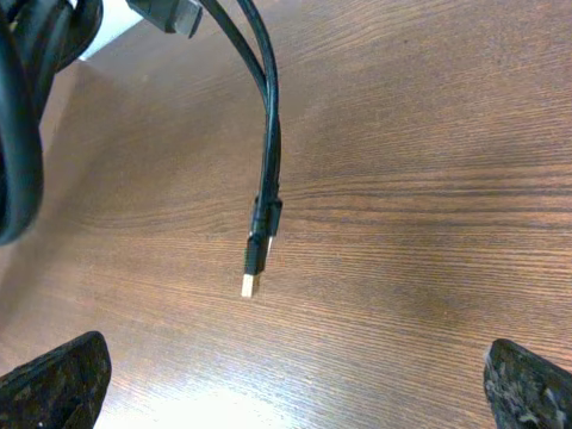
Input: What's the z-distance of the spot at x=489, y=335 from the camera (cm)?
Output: 20.4
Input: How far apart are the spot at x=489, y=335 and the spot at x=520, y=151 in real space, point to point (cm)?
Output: 10.8
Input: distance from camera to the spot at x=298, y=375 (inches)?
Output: 10.8
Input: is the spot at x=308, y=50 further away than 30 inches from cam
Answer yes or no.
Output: no
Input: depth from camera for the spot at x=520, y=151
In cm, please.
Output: 22.2
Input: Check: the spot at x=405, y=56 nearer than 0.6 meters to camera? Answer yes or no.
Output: yes
